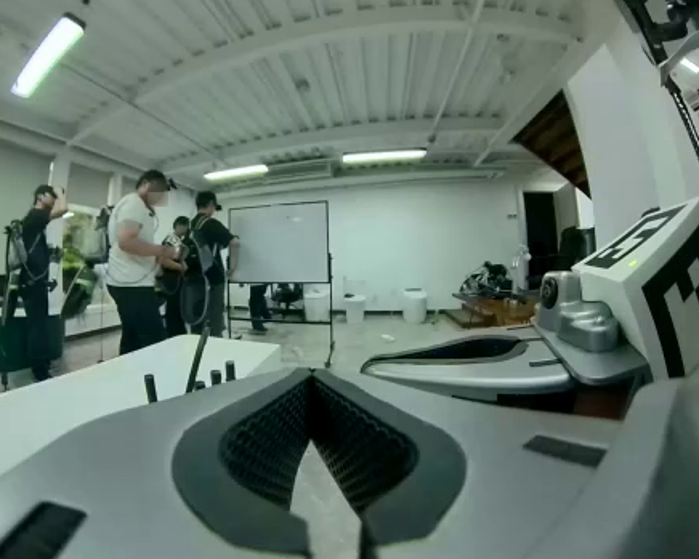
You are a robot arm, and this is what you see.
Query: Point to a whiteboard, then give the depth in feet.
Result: 278,241, 8.4 ft
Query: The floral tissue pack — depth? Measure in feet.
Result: not visible
